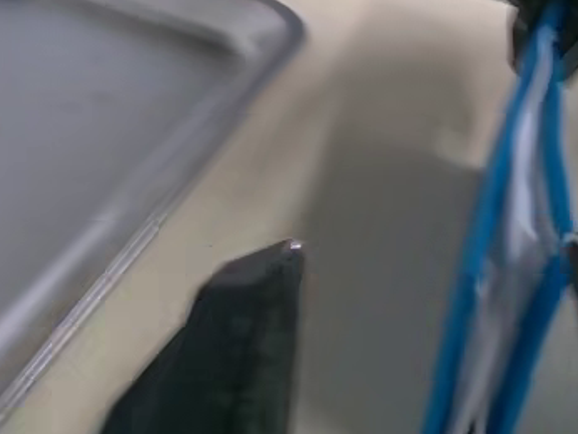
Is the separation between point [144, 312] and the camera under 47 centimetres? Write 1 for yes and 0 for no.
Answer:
1
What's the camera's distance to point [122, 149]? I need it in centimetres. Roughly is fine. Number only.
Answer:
27
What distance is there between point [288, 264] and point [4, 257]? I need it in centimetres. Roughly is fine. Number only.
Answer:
16
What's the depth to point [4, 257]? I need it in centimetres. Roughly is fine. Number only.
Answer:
22
